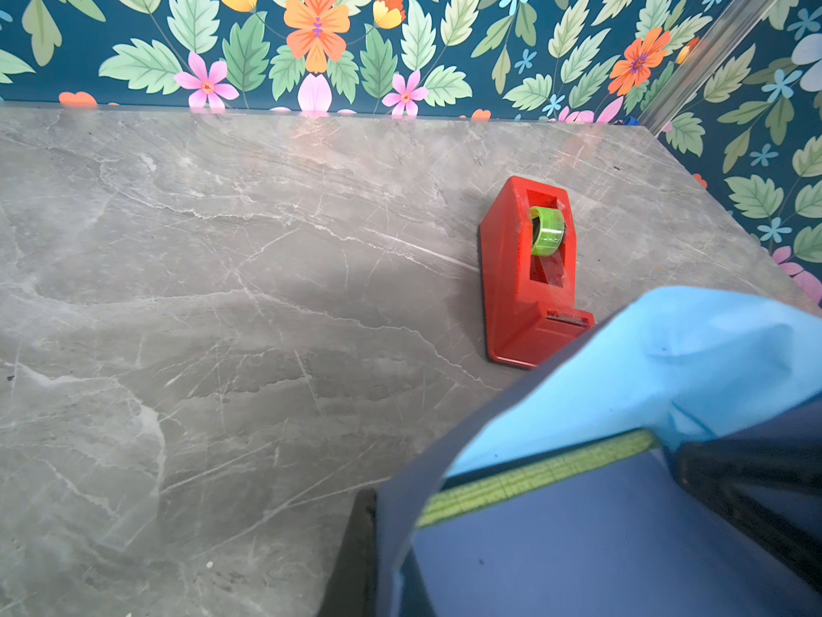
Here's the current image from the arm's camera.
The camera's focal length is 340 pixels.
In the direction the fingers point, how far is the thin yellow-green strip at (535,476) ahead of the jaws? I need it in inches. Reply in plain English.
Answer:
Looking down the gripper's axis, the fingertips are behind the thin yellow-green strip at (535,476) by 0.9 inches.
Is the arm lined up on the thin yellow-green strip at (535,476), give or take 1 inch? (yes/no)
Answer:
no
